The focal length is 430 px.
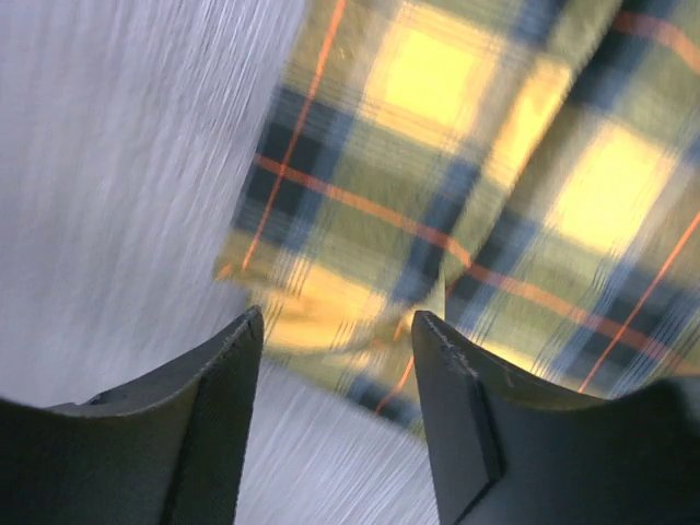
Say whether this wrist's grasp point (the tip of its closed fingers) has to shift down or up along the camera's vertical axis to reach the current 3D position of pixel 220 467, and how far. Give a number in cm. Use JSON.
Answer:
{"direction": "down", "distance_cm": 2.8}

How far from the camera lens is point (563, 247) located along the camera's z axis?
22.9 cm

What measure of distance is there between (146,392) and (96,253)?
24.8cm

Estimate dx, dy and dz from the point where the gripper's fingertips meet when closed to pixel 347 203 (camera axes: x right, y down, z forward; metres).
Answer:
(0.001, -0.050, 0.075)

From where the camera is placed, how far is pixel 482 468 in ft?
0.255

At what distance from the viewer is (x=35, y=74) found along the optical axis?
0.253 m

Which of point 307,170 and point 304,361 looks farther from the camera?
point 304,361

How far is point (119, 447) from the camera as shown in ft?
0.174

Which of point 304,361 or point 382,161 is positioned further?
point 304,361

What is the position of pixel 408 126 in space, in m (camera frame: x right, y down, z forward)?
(0.028, -0.068, 0.210)

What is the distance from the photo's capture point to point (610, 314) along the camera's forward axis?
0.241m

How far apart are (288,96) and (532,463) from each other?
0.200m

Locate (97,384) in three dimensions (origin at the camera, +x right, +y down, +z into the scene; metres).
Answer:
(-0.191, 0.090, 0.321)

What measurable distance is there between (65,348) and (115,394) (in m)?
0.294

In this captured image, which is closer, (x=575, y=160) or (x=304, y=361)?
(x=575, y=160)

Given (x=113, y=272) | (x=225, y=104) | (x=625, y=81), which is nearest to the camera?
(x=625, y=81)

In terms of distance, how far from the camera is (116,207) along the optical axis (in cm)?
27.2

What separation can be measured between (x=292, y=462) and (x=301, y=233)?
0.182m

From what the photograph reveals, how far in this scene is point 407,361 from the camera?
26.4 centimetres

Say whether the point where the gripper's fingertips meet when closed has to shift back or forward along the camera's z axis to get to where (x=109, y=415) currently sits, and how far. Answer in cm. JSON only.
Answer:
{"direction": "back", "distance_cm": 9.1}

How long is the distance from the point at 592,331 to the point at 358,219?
15.1 centimetres

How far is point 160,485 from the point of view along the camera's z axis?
6.5cm

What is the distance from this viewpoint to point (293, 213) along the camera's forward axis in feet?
0.746

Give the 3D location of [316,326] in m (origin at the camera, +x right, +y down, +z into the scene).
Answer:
(-0.020, 0.036, 0.249)

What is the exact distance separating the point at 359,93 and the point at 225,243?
105 mm

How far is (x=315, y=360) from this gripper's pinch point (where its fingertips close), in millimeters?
128

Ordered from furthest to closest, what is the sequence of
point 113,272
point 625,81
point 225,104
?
point 113,272 > point 225,104 > point 625,81
